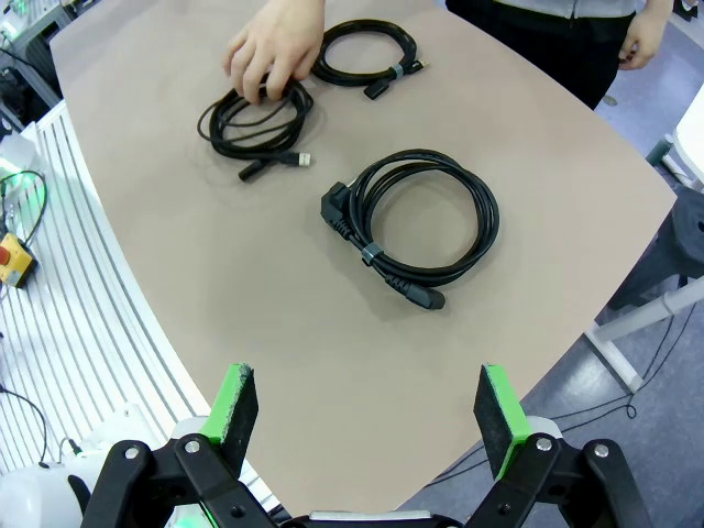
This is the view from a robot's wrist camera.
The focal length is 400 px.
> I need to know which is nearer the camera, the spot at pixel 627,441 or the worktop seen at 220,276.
the worktop seen at 220,276
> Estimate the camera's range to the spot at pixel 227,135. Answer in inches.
18.6 inches
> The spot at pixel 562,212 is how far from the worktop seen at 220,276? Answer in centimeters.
38.4 centimeters
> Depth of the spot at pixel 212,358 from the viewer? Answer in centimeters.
37.8 centimeters
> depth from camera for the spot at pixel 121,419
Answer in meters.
0.488 meters
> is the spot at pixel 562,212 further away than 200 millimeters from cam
yes
